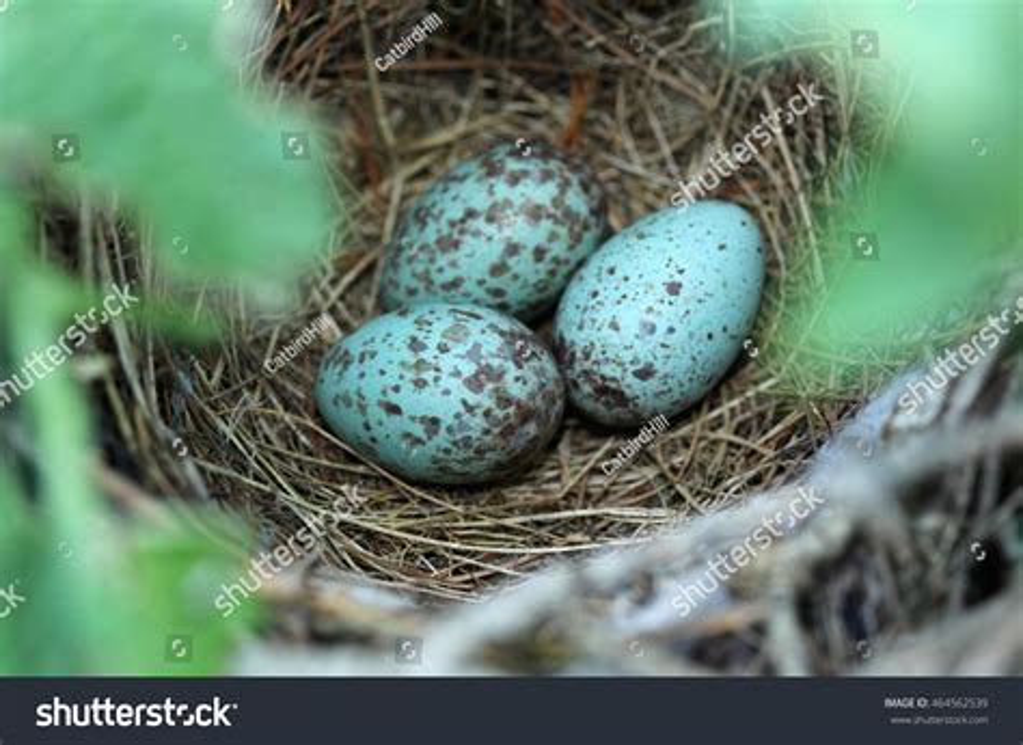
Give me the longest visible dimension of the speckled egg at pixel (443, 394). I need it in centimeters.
Around 2.7 centimetres long.
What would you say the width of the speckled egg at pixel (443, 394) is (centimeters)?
Somewhere near 1.9 centimetres.
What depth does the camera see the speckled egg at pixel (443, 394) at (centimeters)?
Maybe 19.8 centimetres.
